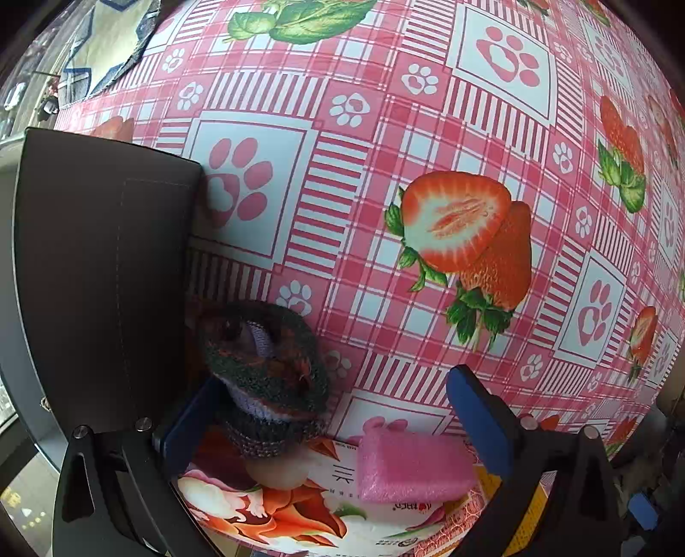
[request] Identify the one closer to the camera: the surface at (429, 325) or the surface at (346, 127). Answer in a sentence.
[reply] The surface at (346, 127) is closer.
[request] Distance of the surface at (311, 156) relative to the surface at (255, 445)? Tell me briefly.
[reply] Just about 12.6 cm.
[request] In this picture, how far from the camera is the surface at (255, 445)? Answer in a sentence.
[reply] I'd say 9.6 cm.
